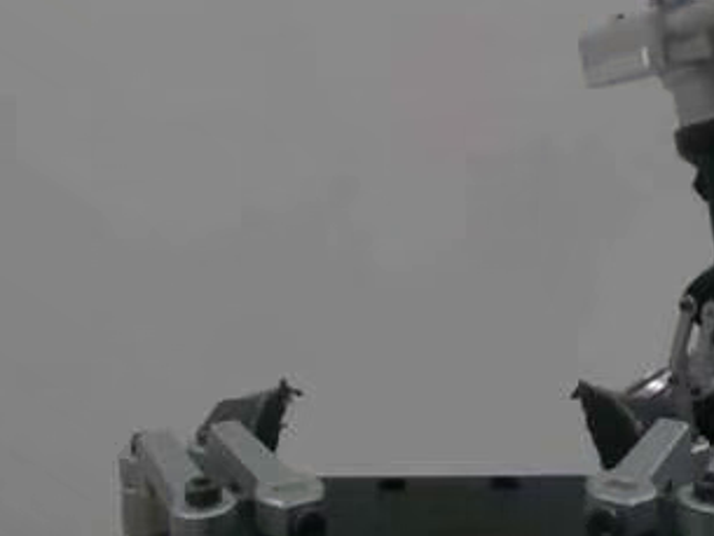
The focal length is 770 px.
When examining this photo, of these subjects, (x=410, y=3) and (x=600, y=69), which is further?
(x=410, y=3)

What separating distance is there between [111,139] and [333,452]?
32.8 cm

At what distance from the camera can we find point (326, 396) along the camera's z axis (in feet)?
2.20

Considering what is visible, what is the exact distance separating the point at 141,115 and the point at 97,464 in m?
0.29

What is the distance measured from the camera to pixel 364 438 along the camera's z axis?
0.67 meters

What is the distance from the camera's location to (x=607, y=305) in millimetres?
690

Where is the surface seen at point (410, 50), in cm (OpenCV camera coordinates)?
(4.9, -19.7, 68.8)

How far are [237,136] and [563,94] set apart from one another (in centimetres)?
30.0

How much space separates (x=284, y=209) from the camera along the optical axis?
26.46 inches

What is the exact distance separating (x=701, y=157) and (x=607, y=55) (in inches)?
2.56

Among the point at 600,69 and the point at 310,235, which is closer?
the point at 600,69

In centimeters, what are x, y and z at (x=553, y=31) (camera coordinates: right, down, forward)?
(18.5, -22.2, 70.3)

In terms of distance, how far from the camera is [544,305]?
0.69 m

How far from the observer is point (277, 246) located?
0.67 m

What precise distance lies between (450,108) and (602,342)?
251 mm

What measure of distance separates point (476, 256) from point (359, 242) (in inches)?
4.13

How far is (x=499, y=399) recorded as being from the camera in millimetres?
678

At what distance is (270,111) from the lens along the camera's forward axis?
0.68 m

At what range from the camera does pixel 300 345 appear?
0.67 meters

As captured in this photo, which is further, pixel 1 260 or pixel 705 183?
pixel 1 260

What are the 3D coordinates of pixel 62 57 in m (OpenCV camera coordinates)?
(-0.252, -0.181, 0.662)
